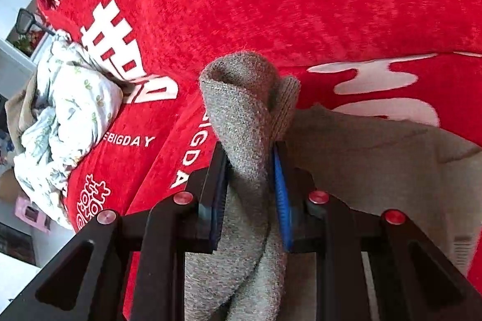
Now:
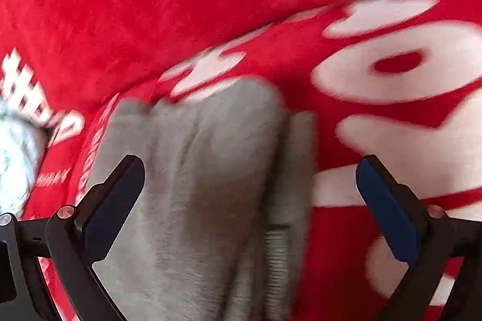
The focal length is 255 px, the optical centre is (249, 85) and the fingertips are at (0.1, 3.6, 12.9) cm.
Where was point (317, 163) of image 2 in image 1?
out of view
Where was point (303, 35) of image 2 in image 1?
[472, 75]
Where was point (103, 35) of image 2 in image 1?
[282, 17]
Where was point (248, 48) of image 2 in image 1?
[419, 70]
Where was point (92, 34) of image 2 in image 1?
[267, 12]
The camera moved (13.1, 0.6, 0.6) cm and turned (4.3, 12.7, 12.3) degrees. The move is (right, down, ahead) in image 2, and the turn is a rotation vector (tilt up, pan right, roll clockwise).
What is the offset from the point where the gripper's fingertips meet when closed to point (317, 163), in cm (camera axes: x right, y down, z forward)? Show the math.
Same point in image 1: out of view, so can't triangulate
Depth by eye ≈ 15.2 cm
Right of the camera ≈ 4.3 cm
Down from the camera ≈ 4.9 cm
From the fingertips = (right, down, depth) - fingertips = (4.3, 4.9, 15.2) - (0.1, 3.6, 12.9) = (4.2, 1.3, 2.3) cm
If I closed now, would that point be between the fingertips? no
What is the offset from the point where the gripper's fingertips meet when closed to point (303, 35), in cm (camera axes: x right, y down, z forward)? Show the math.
Same point in image 1: (472, 75)
Lens distortion: too large to triangulate
Depth by eye ≈ 23.1 cm
Right of the camera ≈ 5.1 cm
Down from the camera ≈ -4.7 cm
From the fingertips = (right, down, depth) - fingertips = (5.1, -4.7, 23.1) - (0.1, 3.6, 12.9) = (5.0, -8.3, 10.2) cm
If I closed now, would that point be between the fingertips? no
